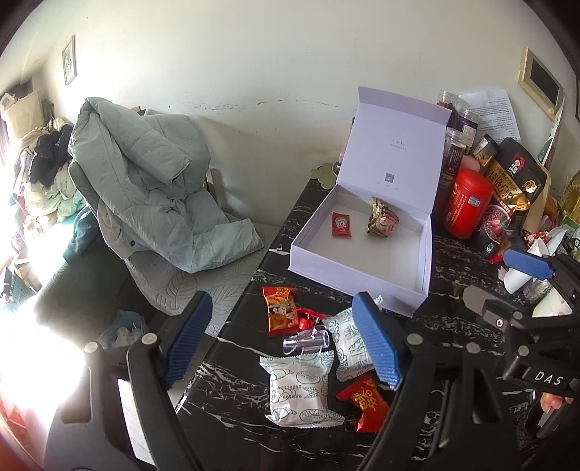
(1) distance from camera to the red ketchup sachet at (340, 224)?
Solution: About 44.8cm
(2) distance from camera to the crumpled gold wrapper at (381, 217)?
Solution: About 40.4cm
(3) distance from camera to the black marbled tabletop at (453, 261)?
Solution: About 37.5cm
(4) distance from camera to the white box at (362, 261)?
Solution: About 38.2cm
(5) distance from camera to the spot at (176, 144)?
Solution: About 68.7cm
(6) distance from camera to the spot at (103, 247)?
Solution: About 63.4cm
